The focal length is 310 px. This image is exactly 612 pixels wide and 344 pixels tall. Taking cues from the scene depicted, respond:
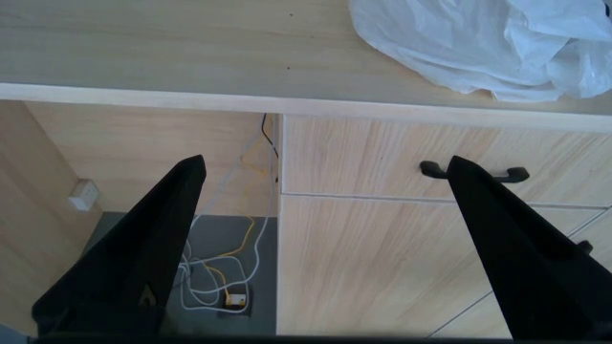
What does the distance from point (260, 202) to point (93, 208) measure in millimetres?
648

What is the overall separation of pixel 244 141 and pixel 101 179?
22.63 inches

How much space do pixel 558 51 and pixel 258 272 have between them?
1089 millimetres

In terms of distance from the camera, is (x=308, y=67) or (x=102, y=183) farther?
(x=102, y=183)

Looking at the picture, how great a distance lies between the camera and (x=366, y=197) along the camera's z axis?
430 mm

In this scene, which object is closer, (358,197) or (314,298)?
(358,197)

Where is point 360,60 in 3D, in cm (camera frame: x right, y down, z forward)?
(6.4, -13.4, 35.9)

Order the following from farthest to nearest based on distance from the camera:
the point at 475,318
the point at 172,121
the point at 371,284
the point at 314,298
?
the point at 172,121
the point at 475,318
the point at 314,298
the point at 371,284

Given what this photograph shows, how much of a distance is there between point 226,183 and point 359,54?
0.872 m

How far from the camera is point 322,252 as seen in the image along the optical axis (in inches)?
21.47

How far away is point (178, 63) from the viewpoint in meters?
0.337

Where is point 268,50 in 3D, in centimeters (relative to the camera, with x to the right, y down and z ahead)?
(-4.2, -14.7, 36.2)

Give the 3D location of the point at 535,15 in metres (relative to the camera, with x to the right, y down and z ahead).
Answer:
(0.177, -0.123, 0.236)

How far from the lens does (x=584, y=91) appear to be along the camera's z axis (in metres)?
0.279

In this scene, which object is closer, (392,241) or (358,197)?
(358,197)

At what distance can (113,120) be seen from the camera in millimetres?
930

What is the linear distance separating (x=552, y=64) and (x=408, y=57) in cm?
13.0

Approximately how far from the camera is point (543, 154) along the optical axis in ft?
1.188

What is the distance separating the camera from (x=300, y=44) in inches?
14.70

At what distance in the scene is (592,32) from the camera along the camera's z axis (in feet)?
0.806

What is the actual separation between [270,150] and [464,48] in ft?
2.526

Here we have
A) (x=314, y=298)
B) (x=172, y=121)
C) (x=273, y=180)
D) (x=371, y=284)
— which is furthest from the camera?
(x=273, y=180)

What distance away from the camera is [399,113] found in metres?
0.322
